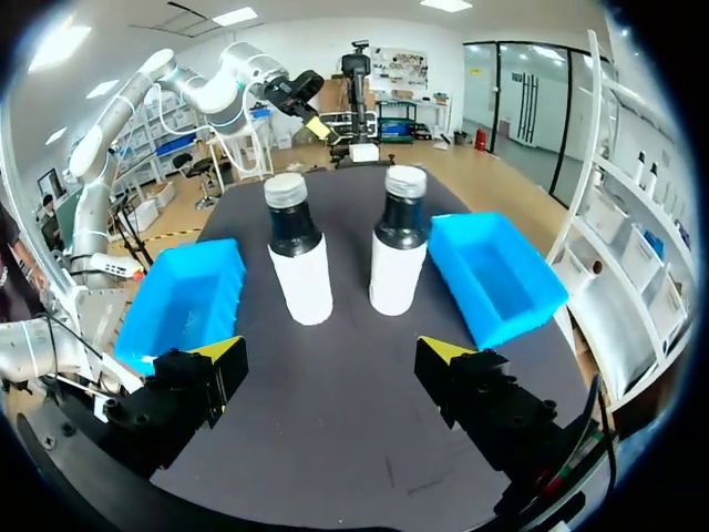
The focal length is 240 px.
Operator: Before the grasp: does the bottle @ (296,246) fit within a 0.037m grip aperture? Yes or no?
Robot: no
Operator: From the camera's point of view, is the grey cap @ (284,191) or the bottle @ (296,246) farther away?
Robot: That's the bottle.
